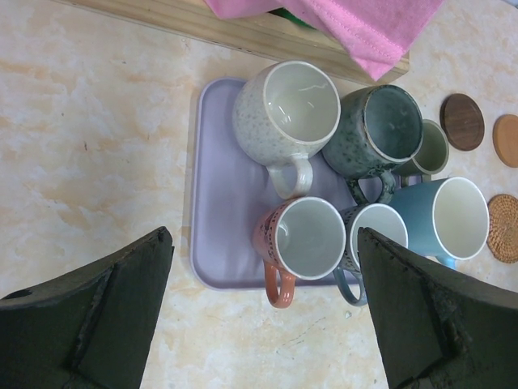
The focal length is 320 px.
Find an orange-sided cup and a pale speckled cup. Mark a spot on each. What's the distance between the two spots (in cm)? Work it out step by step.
Orange-sided cup: at (299, 238), depth ≈ 32.5 cm
Pale speckled cup: at (286, 109), depth ≈ 34.2 cm
Difference across the image ≈ 13.8 cm
Depth difference = 34.2 - 32.5 = 1.7 cm
Distance = √(difference across the image² + depth difference²) = √(13.8² + 1.7²) = 13.9 cm
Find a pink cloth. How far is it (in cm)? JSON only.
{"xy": [376, 30], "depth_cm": 16.0}
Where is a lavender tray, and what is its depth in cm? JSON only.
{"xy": [232, 188], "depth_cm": 33.5}
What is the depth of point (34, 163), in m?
0.273
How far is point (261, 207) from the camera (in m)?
0.345
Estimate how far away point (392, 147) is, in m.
0.352
